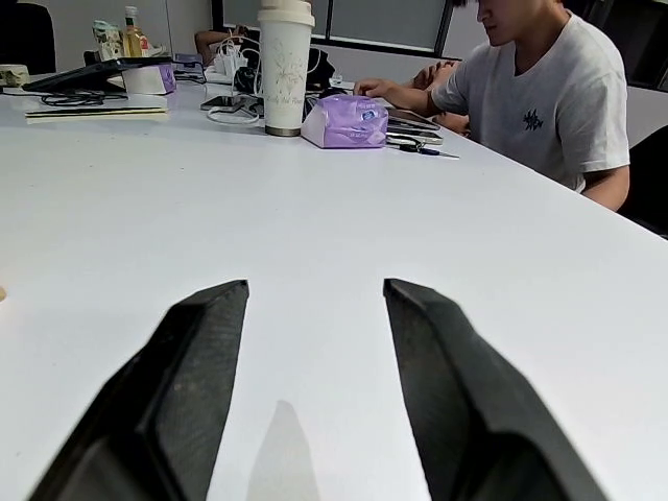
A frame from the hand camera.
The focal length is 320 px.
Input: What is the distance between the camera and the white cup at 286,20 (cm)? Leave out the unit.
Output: 44.4
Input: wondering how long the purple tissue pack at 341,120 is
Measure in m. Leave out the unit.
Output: 0.132
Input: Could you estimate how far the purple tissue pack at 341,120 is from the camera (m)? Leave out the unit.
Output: 0.479
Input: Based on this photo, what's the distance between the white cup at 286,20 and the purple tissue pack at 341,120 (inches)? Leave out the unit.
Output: 5.9
